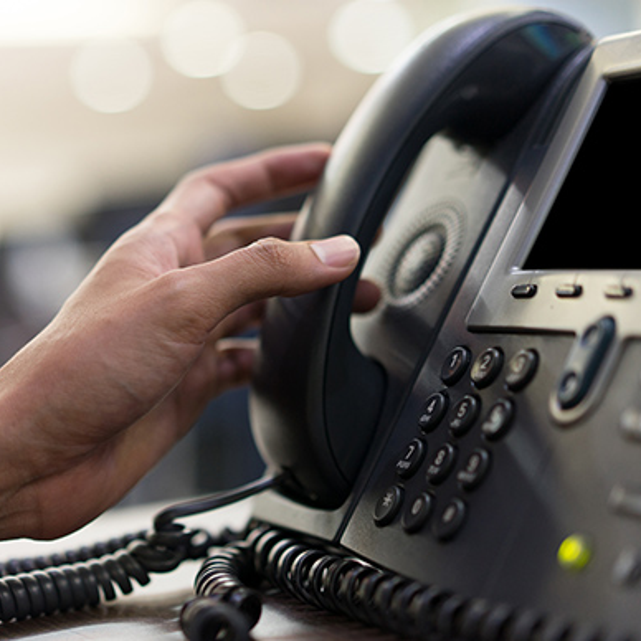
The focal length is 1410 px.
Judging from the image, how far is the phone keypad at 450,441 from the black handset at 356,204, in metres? ~0.122 m.
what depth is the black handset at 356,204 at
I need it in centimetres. ~54.7 cm.
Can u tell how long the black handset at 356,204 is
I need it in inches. ~7.9 in.
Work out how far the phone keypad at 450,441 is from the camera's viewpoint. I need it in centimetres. ~46.2 cm.
